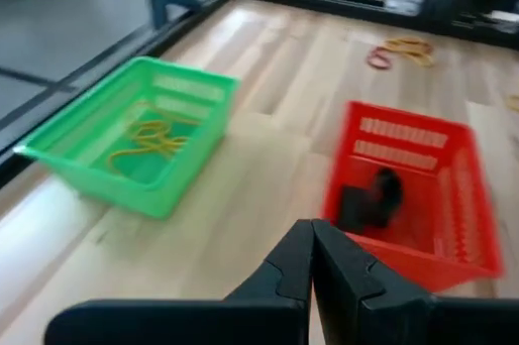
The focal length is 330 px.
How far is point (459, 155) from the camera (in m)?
0.29
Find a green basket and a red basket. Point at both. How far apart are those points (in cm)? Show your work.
Green basket: pixel (74, 143), depth ≈ 27.1 cm
Red basket: pixel (437, 245), depth ≈ 26.5 cm
Offset in the image plane ≈ 31.2 cm
Depth offset = 27.1 − 26.5 = 0.6 cm
Total distance = √(offset in the image plane² + depth offset²) = √(31.2² + 0.6²) = 31.2 cm
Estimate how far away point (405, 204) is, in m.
0.29
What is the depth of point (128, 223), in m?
0.26
